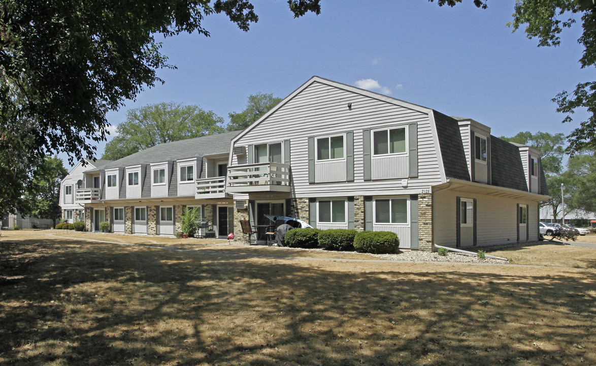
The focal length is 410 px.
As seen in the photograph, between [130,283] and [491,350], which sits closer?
[491,350]

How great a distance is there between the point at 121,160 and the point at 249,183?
823 inches

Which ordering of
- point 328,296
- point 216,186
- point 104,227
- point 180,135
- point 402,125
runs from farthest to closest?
1. point 180,135
2. point 104,227
3. point 216,186
4. point 402,125
5. point 328,296

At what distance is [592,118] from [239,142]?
16.2m

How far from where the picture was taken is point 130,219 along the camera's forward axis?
107 feet

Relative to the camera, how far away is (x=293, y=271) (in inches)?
420

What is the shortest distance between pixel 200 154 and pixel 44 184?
26107 millimetres

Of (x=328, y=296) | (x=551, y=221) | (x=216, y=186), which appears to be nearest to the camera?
(x=328, y=296)

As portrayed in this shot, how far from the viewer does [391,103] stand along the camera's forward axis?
1781 centimetres

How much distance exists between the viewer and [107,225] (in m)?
34.6

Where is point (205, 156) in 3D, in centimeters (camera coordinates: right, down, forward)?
(-593, -171, 2636)

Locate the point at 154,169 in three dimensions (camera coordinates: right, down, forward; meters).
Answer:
(-10.47, -0.98, 29.95)

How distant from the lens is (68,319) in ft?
20.6

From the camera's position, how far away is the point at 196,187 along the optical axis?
84.8ft

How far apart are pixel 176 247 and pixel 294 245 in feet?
17.2

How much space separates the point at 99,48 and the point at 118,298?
6313 millimetres

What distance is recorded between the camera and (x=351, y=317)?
6445 millimetres

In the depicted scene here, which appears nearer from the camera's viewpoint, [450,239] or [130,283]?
[130,283]

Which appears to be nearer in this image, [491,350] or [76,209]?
[491,350]

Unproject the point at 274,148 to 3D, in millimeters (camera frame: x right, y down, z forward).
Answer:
(-1244, -1806, 21703)

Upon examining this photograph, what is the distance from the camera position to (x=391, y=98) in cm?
1781

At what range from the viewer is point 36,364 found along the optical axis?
481 cm

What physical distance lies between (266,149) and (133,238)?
10559 millimetres
